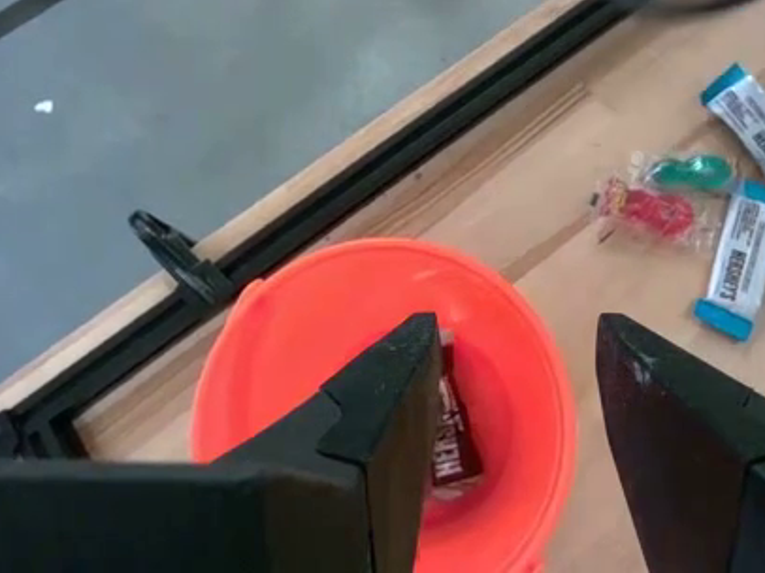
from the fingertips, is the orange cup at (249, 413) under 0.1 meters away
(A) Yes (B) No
(B)
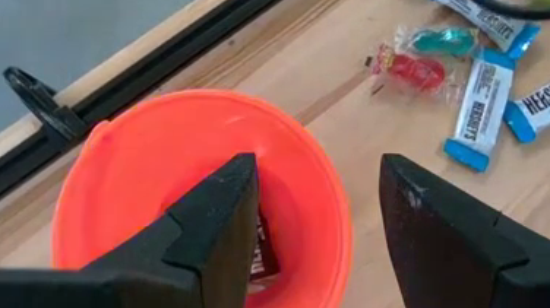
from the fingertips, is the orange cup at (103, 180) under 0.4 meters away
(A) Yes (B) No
(A)
